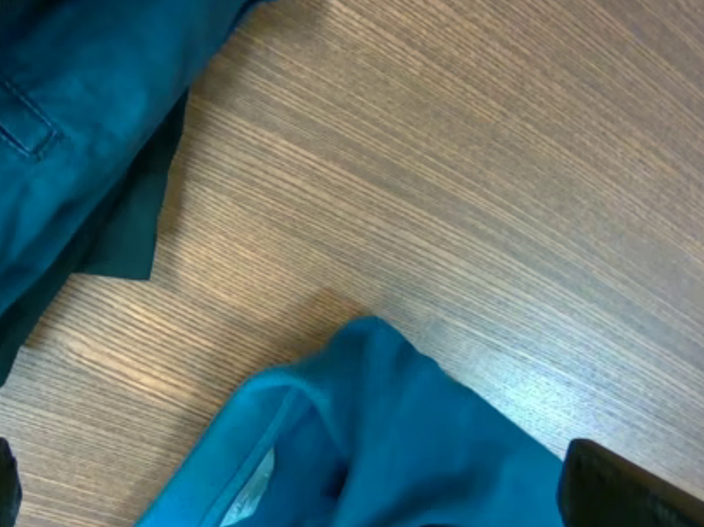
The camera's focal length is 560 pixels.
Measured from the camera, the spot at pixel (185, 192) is 25 centimetres away.
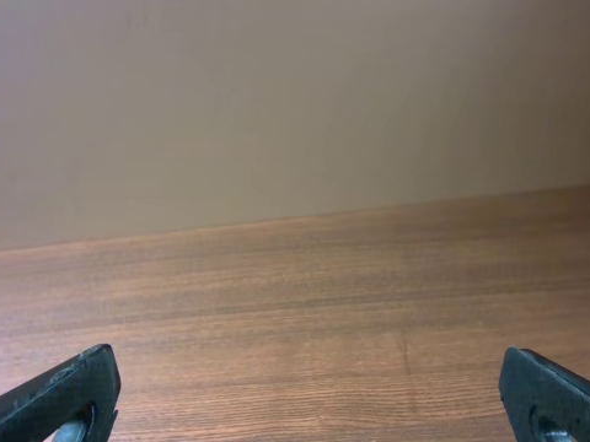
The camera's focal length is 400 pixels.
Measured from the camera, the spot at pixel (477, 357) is 33 centimetres away.
